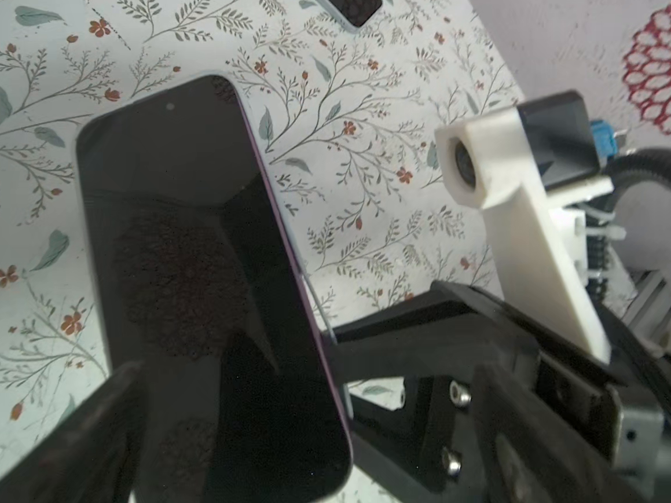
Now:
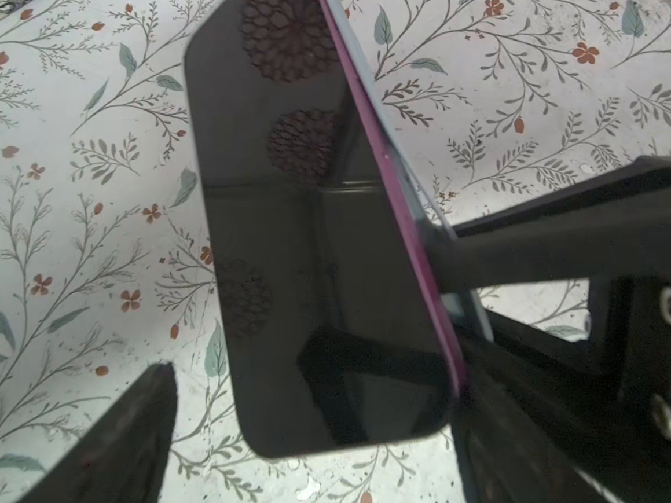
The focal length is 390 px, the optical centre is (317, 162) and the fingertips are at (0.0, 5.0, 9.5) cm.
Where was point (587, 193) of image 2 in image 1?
[412, 312]
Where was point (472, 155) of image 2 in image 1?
[324, 244]
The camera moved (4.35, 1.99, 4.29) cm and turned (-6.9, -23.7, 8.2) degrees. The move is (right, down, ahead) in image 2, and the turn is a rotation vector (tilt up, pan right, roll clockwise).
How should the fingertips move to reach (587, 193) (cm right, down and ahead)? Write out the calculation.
In image 1: (412, 312)
Lens distortion: small, but non-square pixels can throw off triangulation
Depth: about 9.1 cm
Right of the camera = (x - centre x) * depth / focal length = (587 - 317) * 9.1 / 390 = 6.3 cm
Down from the camera = (y - centre y) * depth / focal length = (193 - 162) * 9.1 / 390 = 0.7 cm
Offset = (right, down, depth) - fingertips = (6.3, 0.7, 9.1) - (0.0, 5.0, 9.5) = (6.3, -4.3, -0.4) cm
Between the fingers? no
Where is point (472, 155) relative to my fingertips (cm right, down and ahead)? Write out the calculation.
In image 1: (324, 244)
Lens distortion: small
Corrected for the turn = (324, 244) rotated by (6.9, 23.7, -8.2) degrees = (504, 187)
Shift in x = 504 - 472 = 32 px
Pixels from centre = 504 - 317 = 187 px
Depth = (focal length * move right - pixels from centre * move ahead) / shift = (390 * 4.35 - 187 * 4.29) / 32 = (1696.5 - 802.23) / 32 = 894.27 / 32 = 27.9 cm
Right of the camera = (x - centre x) * depth / focal length = (472 - 317) * 27.9 / 390 = 11.1 cm
Down from the camera = (y - centre y) * depth / focal length = (155 - 162) * 27.9 / 390 = -0.5 cm
Offset = (right, down, depth) - fingertips = (11.1, -0.5, 27.9) - (0.0, 5.0, 9.5) = (11.1, -5.5, 18.4) cm
Between the fingers? no
